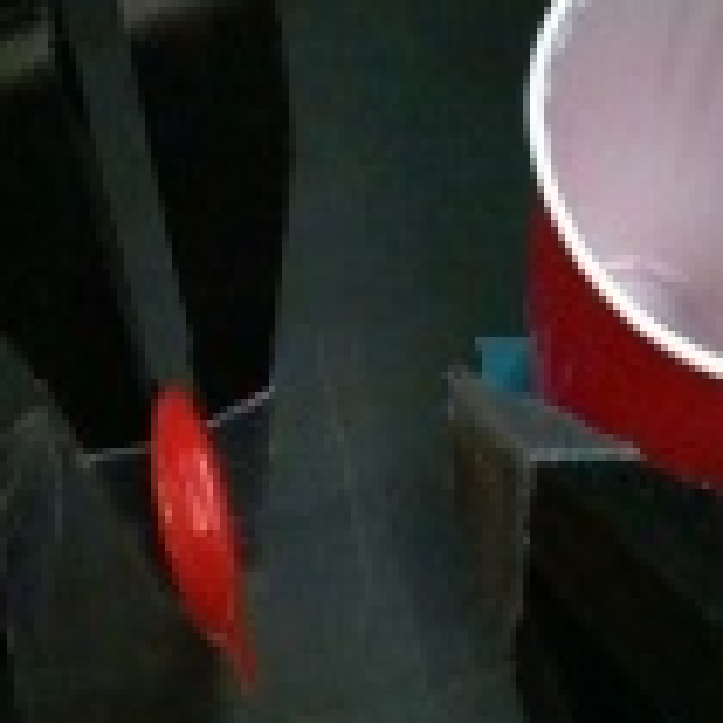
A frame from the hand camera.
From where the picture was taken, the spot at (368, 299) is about thirty-five centimetres away.
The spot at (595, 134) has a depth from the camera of thirty centimetres.
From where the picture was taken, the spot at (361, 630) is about thirty-one centimetres away.
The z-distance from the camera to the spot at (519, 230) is thirty-six centimetres.
